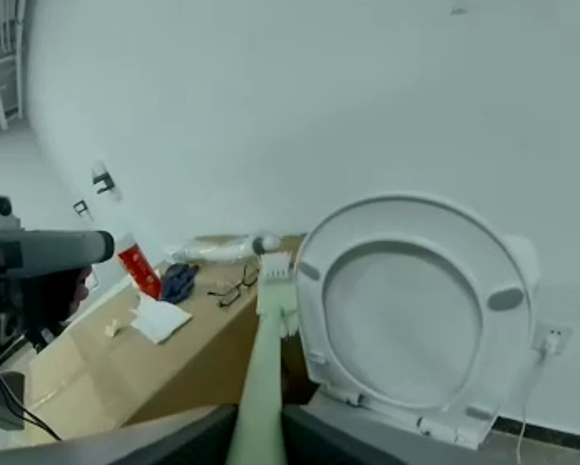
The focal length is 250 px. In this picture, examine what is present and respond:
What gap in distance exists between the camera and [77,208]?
195.2 centimetres

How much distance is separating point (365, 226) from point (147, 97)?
0.883 meters

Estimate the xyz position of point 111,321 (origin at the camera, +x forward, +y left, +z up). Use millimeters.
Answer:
(580, 507, -239)

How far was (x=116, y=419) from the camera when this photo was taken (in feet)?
0.903

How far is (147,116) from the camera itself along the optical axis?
2.721 ft

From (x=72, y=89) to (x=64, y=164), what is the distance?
1087 mm

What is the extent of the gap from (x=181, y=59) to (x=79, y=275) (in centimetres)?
70.6

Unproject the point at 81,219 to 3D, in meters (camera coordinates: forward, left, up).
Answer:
(2.406, 2.406, 0.240)

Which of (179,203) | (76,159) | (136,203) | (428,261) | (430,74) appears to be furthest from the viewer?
(76,159)

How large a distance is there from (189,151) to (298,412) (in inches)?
33.63

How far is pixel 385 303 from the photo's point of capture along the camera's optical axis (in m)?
0.344

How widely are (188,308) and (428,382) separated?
19.85 inches

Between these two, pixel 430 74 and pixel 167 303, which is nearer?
pixel 430 74

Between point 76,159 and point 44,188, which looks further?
point 44,188

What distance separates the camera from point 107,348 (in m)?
0.466

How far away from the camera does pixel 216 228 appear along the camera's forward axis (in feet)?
2.988

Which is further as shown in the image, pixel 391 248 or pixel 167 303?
pixel 167 303

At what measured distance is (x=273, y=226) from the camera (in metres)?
0.740

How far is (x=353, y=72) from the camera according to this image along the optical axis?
436mm

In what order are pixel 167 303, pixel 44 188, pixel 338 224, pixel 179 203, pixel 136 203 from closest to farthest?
1. pixel 338 224
2. pixel 167 303
3. pixel 179 203
4. pixel 136 203
5. pixel 44 188

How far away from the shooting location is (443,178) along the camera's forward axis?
0.429 m

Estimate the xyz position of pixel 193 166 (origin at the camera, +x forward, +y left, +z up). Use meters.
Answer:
(0.818, 0.322, 0.231)

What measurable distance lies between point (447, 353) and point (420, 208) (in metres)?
0.209
